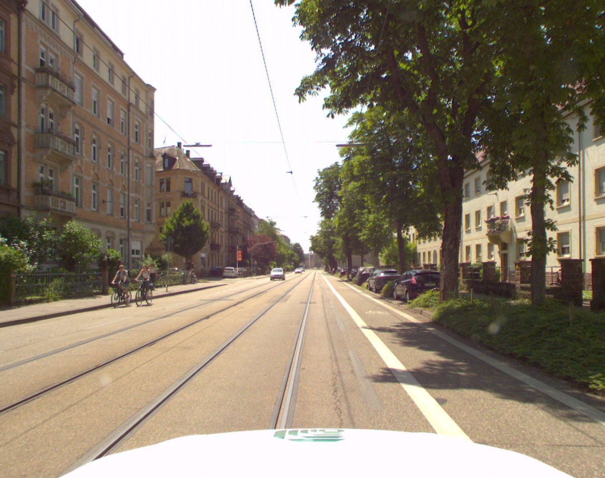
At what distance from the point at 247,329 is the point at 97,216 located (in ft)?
94.7

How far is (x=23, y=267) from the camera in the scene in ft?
58.3

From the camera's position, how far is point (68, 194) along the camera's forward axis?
2877 cm

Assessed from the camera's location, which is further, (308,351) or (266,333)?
(266,333)

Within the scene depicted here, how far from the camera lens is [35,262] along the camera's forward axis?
17973 millimetres

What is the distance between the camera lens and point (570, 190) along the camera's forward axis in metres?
25.1

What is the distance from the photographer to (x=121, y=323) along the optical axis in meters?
11.6

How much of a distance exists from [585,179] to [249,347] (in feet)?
75.6

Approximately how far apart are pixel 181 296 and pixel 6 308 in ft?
32.1

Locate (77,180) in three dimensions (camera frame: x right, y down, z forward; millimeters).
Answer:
(-16765, -4258, 32584)

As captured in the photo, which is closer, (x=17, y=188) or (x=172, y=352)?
(x=172, y=352)

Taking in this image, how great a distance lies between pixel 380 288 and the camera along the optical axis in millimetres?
27053

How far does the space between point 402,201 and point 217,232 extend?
191 ft

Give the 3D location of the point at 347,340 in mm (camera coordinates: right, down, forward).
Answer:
(912, 2074, 8818)

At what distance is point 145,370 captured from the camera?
6.21 m

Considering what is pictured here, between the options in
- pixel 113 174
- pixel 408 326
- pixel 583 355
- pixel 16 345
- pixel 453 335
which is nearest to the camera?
pixel 583 355

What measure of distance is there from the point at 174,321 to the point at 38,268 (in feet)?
39.1

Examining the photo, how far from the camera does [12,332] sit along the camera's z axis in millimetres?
10231

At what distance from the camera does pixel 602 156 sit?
2234 cm

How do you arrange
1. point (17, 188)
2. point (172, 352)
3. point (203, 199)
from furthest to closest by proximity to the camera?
point (203, 199) > point (17, 188) > point (172, 352)

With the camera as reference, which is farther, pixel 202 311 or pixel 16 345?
pixel 202 311

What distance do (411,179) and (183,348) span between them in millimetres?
19797

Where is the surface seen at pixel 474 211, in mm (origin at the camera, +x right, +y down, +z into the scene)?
(15694, -2445, 40014)
